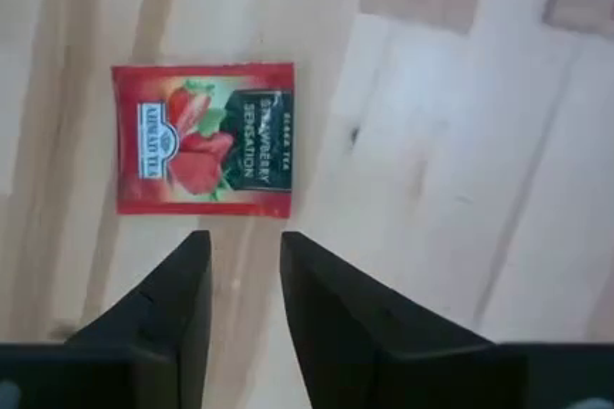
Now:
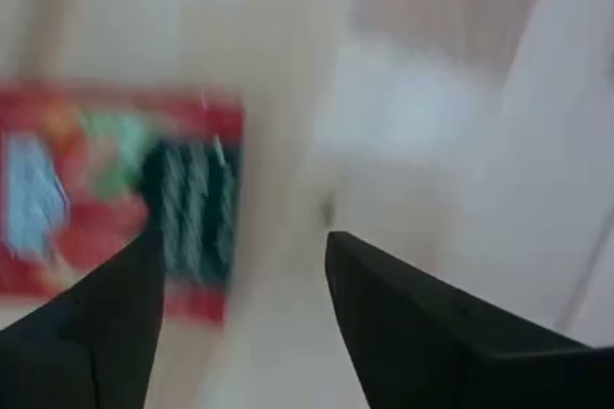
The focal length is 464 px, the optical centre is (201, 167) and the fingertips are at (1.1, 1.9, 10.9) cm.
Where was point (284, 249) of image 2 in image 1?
[327, 163]
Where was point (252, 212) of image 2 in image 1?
[303, 139]
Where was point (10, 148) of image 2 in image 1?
[139, 108]
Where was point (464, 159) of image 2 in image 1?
[442, 94]
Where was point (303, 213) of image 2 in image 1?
[338, 138]
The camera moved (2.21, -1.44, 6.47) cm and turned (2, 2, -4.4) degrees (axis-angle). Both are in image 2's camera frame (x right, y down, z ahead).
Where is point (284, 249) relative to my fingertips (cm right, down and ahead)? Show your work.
Match in image 1: (327, 163)
Lens distortion: small
Corrected for the turn = (327, 163) rotated by (-2, -2, 4.4) degrees = (309, 188)
Disparity in y = 188 - 249 = -61 px
Pixels from centre = 188 - 167 = 21 px
Depth = (focal length * move down - pixels from centre * move ahead) / disparity = (464 * (-1.44) - 21 * 6.47) / (-61) = (-668.16 - 135.87) / (-61) = -804.03 / (-61) = 13.2 cm
Right of the camera = (x - centre x) * depth / focal length = (284 - 201) * 13.2 / 464 = 2.4 cm
Down from the camera = (y - centre y) * depth / focal length = (249 - 167) * 13.2 / 464 = 2.3 cm
From the fingertips = (right, down, depth) - fingertips = (2.4, 2.3, 13.2) - (1.1, 1.9, 10.9) = (1.3, 0.4, 2.3) cm
Between the fingers? no
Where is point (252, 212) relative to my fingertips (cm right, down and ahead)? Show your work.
Match in image 1: (303, 139)
Lens distortion: small
Corrected for the turn = (303, 139) rotated by (-2, -2, 4.4) degrees = (287, 163)
Disparity in y = 163 - 212 = -49 px
Pixels from centre = 163 - 167 = -4 px
Depth = (focal length * move down - pixels from centre * move ahead) / disparity = (464 * (-1.44) - (-4) * 6.47) / (-49) = (-668.16 - (-25.88)) / (-49) = -642.28 / (-49) = 13.1 cm
Right of the camera = (x - centre x) * depth / focal length = (252 - 201) * 13.1 / 464 = 1.4 cm
Down from the camera = (y - centre y) * depth / focal length = (212 - 167) * 13.1 / 464 = 1.3 cm
From the fingertips = (right, down, depth) - fingertips = (1.4, 1.3, 13.1) - (1.1, 1.9, 10.9) = (0.3, -0.6, 2.2) cm
Between the fingers? no
